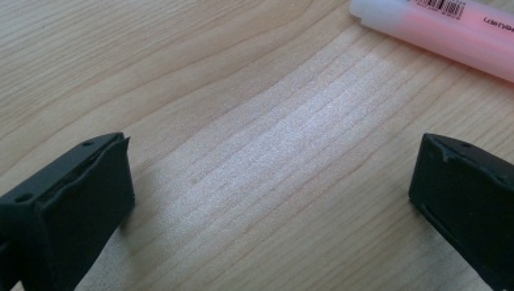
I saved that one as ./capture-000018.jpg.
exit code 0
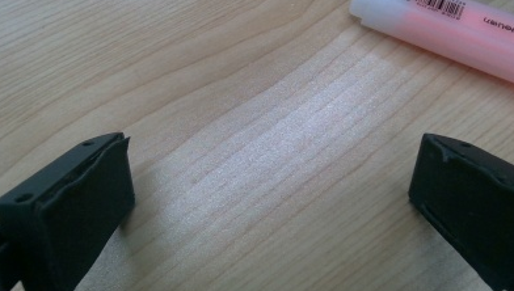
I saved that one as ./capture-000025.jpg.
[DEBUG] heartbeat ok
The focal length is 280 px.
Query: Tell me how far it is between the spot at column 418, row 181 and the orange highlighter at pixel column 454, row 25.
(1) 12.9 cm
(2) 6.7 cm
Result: 2
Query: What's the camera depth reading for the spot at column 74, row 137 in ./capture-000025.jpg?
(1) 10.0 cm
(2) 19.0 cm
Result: 1
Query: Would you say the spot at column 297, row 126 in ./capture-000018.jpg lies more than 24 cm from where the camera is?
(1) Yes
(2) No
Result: 2
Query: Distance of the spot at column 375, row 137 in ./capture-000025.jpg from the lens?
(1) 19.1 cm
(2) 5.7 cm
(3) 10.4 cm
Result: 3
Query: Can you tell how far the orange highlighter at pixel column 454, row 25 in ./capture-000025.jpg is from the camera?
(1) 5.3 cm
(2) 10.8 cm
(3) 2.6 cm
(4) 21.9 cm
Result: 2
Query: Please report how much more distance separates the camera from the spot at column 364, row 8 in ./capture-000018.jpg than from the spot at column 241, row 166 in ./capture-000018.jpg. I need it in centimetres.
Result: 2.1 cm
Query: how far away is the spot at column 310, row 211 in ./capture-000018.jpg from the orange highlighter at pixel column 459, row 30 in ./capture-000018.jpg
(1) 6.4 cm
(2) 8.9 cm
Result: 2
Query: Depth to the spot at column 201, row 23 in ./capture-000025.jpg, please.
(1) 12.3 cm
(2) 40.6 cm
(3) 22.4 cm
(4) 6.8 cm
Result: 1
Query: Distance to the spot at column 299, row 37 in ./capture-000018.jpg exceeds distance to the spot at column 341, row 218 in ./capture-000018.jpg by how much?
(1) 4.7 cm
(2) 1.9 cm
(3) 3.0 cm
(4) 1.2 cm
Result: 3
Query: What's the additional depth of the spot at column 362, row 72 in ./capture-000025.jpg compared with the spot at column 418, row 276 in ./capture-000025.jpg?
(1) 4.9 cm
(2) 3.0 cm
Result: 2
